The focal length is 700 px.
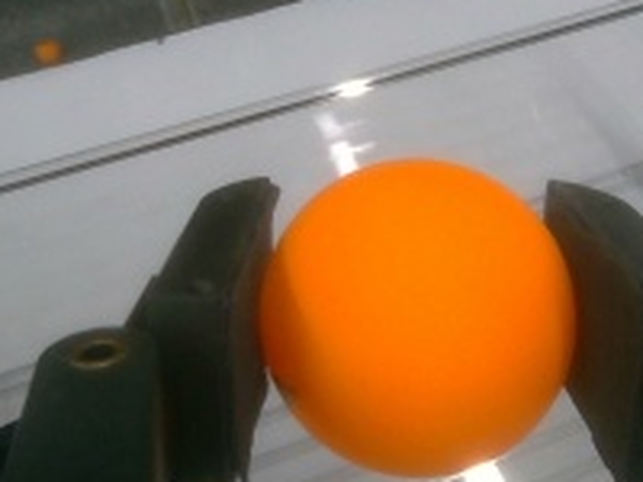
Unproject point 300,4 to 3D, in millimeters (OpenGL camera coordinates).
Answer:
(-8, 93, -270)

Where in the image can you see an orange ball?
(413, 316)

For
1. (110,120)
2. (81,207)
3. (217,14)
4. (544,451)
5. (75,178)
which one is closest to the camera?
(75,178)

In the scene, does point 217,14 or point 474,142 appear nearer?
point 474,142

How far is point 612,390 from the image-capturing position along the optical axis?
76 mm

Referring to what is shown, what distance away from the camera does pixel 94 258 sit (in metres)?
0.207

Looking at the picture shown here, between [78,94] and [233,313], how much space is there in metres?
0.203

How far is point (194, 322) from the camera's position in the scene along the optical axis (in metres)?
0.071

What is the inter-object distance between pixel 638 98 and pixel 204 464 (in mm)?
169

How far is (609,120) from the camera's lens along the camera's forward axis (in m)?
0.223

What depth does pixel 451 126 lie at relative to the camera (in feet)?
0.743

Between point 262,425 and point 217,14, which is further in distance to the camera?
point 217,14

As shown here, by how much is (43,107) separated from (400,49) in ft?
0.429

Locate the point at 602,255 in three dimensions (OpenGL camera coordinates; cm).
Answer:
(3.1, -0.2, -7.7)

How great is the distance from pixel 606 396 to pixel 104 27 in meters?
1.257

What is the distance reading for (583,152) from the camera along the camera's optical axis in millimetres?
220

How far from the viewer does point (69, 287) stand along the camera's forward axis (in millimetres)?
203

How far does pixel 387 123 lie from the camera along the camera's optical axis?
0.228 m
